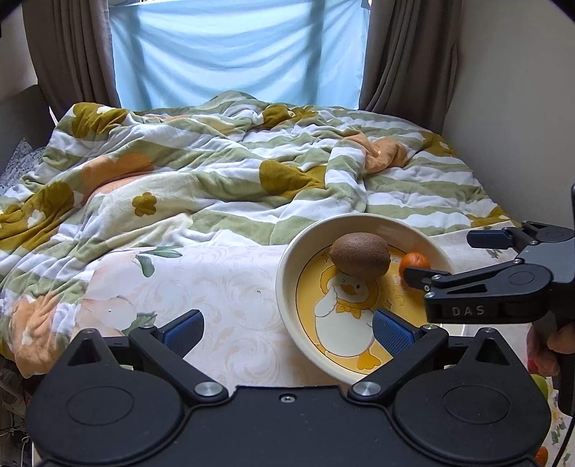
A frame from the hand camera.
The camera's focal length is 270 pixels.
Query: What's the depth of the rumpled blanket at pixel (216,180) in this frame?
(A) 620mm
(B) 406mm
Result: (A)
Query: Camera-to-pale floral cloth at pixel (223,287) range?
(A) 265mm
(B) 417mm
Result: (A)
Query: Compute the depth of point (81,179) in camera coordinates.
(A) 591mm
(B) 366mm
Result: (A)
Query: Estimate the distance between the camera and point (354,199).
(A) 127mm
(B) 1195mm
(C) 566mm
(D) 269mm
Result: (C)
